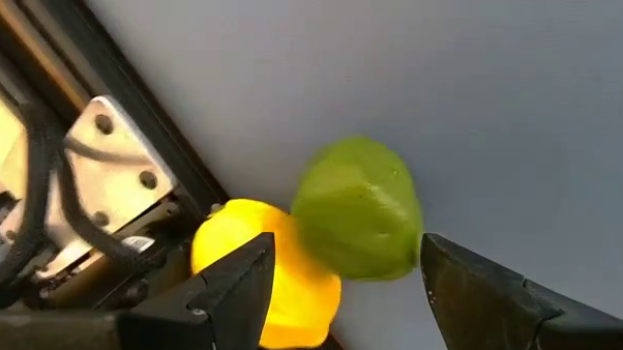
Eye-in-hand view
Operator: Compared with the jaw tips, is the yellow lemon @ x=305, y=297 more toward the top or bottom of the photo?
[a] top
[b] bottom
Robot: [b] bottom
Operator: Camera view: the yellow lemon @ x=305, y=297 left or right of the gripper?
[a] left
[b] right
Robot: [a] left
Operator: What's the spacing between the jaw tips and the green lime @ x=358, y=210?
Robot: 16 millimeters
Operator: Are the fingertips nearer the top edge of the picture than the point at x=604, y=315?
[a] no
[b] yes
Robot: [b] yes
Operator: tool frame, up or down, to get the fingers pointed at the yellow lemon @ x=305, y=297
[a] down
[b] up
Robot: [a] down
